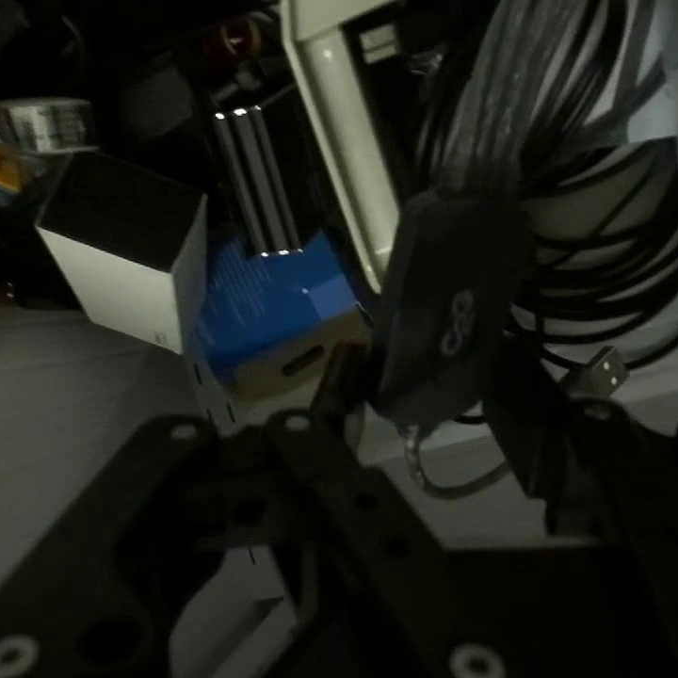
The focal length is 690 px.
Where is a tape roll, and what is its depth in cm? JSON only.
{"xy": [46, 125], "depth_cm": 30.1}
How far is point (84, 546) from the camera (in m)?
0.09
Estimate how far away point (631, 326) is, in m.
0.37
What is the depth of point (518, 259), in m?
0.15
